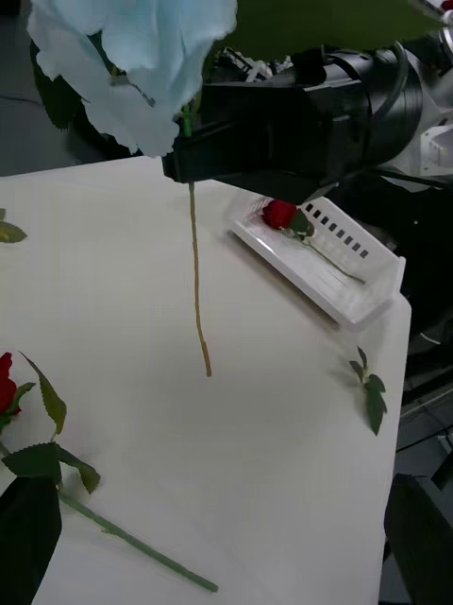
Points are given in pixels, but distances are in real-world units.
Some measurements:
I'd like to know the distance between the spot at (86, 376) and the spot at (265, 575).
Answer: around 0.271 meters
What's the straight distance from the spot at (73, 453) over to the spot at (81, 337)?
Answer: around 0.134 meters
what is distance of the spot at (14, 189) to the camera
Answer: around 0.537 meters
Give me the range from the camera to the spot at (81, 337).
Answer: around 0.432 meters
the depth at the spot at (116, 364)?
Answer: around 0.433 meters
